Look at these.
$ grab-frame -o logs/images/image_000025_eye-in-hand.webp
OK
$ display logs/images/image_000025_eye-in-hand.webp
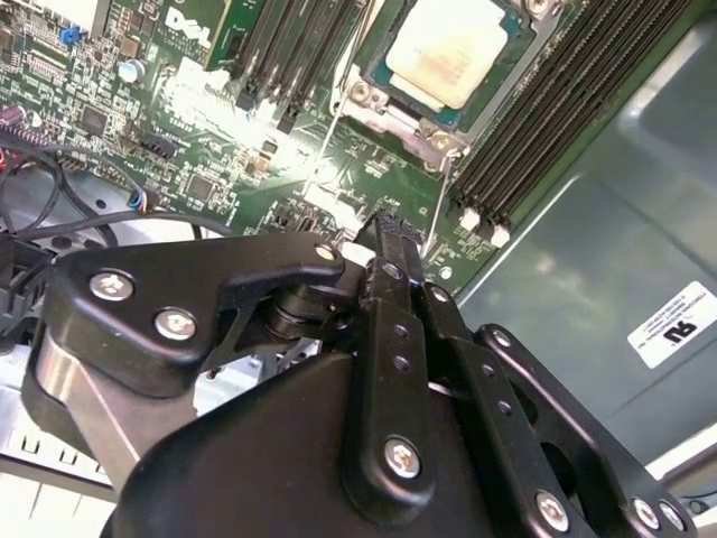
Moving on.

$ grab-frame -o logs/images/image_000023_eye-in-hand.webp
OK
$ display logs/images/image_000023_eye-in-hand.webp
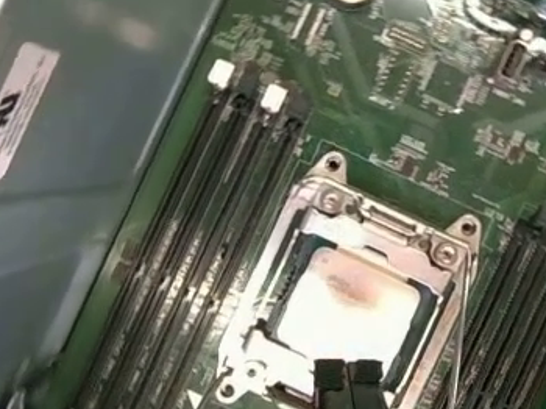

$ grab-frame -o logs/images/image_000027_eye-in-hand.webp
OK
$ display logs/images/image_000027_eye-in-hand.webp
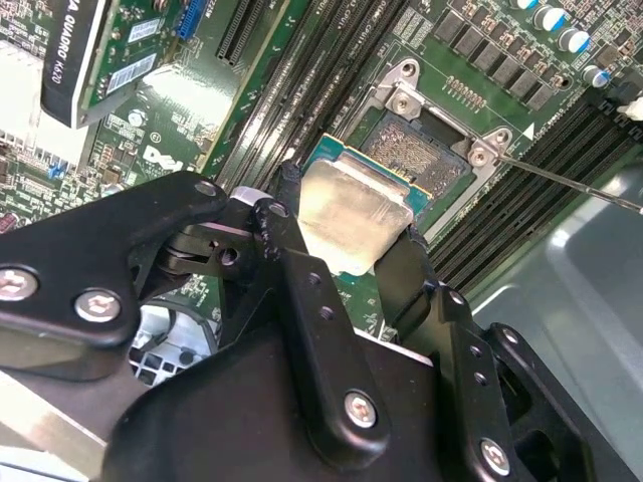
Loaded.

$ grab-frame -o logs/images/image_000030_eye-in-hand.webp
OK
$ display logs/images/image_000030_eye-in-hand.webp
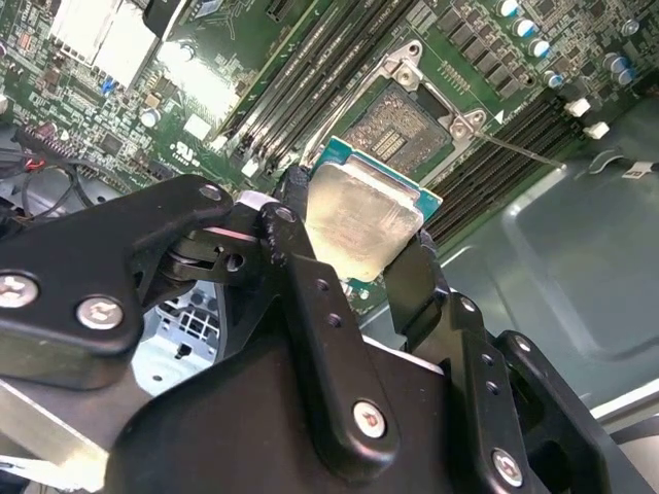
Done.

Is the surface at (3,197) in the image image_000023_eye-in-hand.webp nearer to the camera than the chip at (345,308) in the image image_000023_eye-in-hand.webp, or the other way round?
the surface at (3,197) in the image image_000023_eye-in-hand.webp
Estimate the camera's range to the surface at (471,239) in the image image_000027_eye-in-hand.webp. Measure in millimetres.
217 mm
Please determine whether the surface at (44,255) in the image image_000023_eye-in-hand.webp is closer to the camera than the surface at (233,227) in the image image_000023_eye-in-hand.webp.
yes
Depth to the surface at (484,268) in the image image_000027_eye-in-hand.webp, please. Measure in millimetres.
229 mm
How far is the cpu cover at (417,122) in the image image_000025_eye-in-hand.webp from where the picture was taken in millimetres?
213 mm
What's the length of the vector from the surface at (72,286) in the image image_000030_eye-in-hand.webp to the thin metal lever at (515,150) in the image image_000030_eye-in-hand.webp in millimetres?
251 mm
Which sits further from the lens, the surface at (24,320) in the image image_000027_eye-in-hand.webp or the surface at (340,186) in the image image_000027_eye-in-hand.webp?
the surface at (340,186) in the image image_000027_eye-in-hand.webp
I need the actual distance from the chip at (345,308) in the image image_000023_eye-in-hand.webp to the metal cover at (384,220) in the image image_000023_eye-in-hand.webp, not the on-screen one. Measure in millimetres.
35 mm
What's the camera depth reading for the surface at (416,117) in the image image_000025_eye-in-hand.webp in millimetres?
213 mm
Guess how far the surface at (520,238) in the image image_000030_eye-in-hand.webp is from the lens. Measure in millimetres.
253 mm
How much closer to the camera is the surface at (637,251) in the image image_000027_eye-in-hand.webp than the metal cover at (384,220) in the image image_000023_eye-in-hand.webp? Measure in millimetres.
50 mm
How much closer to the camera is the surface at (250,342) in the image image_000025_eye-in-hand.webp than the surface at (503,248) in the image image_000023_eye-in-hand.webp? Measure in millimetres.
126 mm
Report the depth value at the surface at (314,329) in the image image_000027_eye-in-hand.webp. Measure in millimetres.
72 mm
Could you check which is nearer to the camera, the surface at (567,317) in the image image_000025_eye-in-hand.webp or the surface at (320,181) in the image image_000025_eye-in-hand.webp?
the surface at (567,317) in the image image_000025_eye-in-hand.webp
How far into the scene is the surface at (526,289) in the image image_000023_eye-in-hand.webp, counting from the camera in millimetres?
226 mm
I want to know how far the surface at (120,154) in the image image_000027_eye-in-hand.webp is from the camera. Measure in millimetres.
193 mm
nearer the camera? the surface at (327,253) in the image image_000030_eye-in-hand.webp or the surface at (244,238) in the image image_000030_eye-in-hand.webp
the surface at (244,238) in the image image_000030_eye-in-hand.webp
